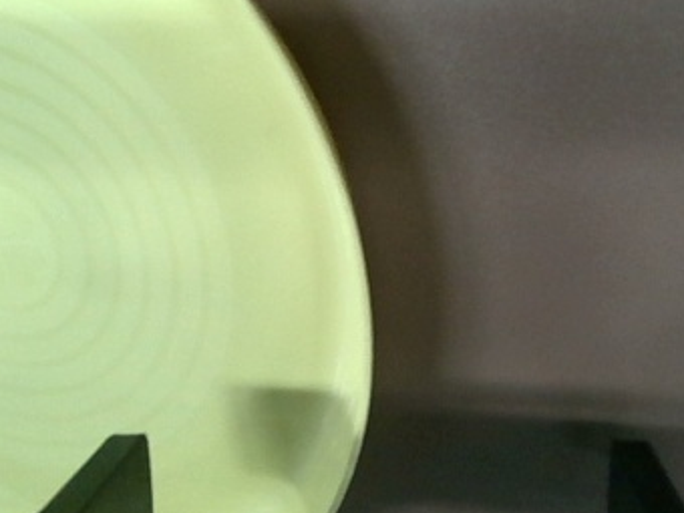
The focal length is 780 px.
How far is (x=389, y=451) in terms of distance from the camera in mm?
164

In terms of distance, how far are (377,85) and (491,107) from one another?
21 millimetres

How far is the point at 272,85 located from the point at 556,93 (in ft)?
0.16

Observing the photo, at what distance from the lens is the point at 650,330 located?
0.14m

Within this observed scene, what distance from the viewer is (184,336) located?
0.536 feet

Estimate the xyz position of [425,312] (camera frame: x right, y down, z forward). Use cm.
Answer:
(1.6, 1.1, 14.9)

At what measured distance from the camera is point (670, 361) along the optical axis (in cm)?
13.6

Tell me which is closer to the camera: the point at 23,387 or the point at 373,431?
the point at 373,431

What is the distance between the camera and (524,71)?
0.12 metres

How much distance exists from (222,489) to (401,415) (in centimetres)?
4.3

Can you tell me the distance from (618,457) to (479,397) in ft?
0.09

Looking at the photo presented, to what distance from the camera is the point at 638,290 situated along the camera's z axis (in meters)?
0.13

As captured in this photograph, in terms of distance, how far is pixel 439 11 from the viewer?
0.415ft

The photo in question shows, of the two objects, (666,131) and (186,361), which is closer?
(666,131)

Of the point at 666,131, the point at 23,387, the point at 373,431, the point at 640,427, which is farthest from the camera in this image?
the point at 23,387

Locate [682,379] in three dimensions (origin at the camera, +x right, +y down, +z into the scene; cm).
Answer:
(6.1, 2.2, 13.7)

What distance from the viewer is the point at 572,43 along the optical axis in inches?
4.77

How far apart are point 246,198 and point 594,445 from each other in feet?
0.26

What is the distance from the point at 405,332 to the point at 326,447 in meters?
0.03

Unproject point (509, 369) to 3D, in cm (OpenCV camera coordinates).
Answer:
(3.2, 2.1, 14.7)

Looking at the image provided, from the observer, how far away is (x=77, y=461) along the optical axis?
0.19 metres

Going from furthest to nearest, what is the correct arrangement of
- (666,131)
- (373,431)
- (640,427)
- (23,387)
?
1. (23,387)
2. (373,431)
3. (640,427)
4. (666,131)

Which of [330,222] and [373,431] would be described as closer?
[330,222]
